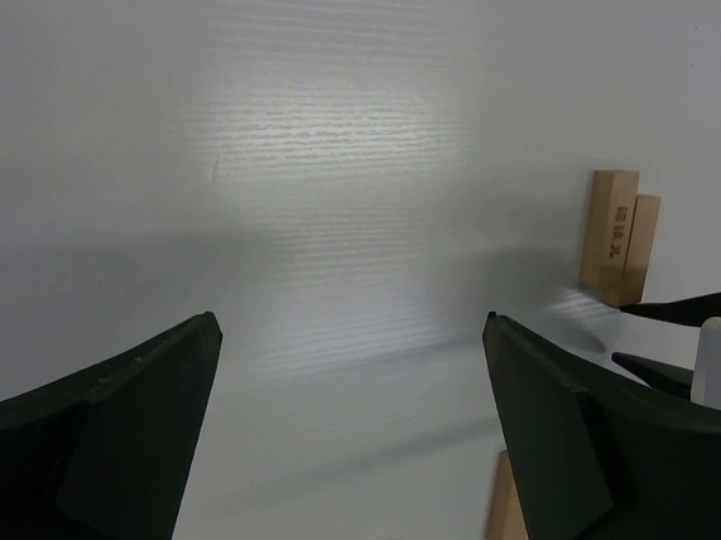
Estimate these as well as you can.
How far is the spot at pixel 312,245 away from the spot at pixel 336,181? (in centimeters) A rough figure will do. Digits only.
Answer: 3
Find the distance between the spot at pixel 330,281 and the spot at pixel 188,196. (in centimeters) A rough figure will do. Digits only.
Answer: 8
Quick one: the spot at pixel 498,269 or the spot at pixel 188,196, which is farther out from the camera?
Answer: spot at pixel 498,269
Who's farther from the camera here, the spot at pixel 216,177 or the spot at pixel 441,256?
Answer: spot at pixel 441,256
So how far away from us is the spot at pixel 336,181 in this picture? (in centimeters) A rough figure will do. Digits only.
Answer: 24
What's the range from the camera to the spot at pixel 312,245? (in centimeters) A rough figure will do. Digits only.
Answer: 24
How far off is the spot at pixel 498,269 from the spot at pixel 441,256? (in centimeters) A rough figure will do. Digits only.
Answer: 4
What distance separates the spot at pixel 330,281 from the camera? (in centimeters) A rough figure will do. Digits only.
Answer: 25
